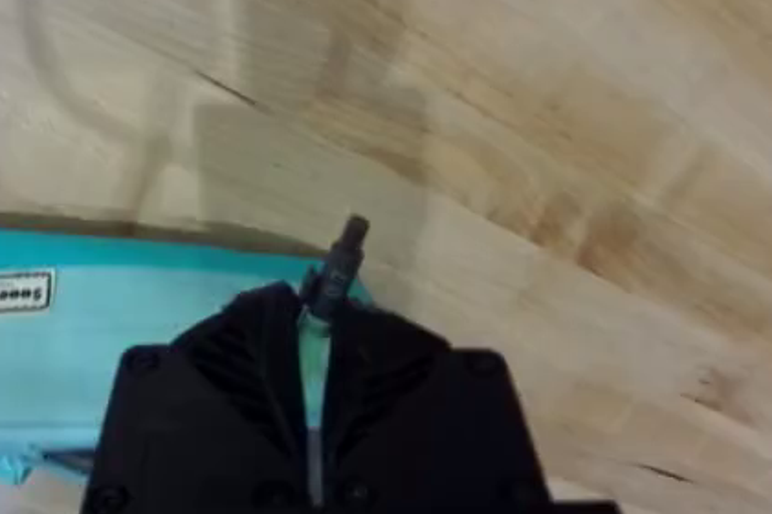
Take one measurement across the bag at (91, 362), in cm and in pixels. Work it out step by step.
True size ≈ 10.4 cm
Edges: (83, 475), (102, 237)
Size in the image = √((102 − 83)² + (475 − 237)²) = 239 px
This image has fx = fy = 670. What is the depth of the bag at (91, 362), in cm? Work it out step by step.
Distance from the camera = focal length × true size ÷ size in the image = 670 × 10.4 ÷ 239 = 29.2 cm
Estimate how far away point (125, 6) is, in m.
0.283
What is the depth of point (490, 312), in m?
0.388
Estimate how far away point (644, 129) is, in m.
0.347
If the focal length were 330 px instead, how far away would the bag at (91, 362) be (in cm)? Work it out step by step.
Distance from the camera = focal length × true size ÷ size in the image = 330 × 10.4 ÷ 239 = 14.4 cm
